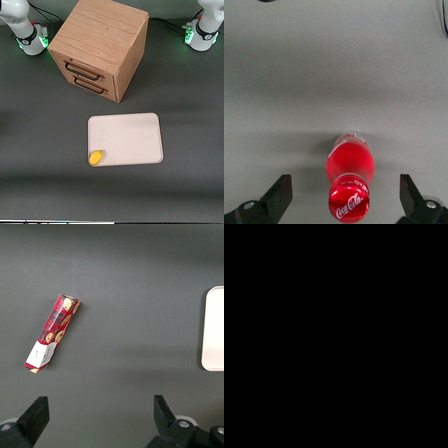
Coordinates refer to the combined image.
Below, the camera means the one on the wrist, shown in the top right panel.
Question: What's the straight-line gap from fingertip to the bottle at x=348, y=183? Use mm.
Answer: about 40 mm

